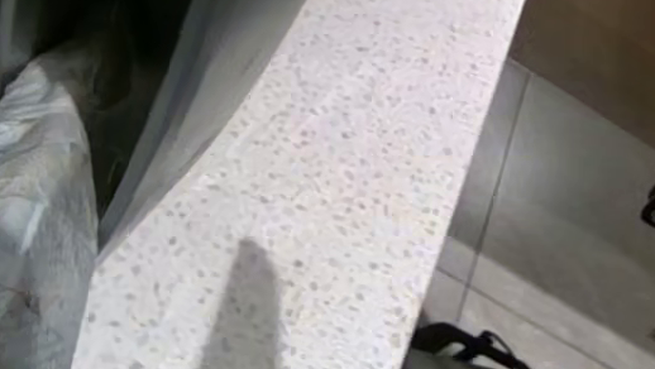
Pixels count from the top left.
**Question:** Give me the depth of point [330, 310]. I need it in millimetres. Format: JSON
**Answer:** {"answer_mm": 274}

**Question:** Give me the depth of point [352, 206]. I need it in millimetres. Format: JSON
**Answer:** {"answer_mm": 299}

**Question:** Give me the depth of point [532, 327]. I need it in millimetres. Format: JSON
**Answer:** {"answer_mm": 1291}

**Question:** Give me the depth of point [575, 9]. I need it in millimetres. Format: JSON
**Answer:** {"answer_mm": 1764}

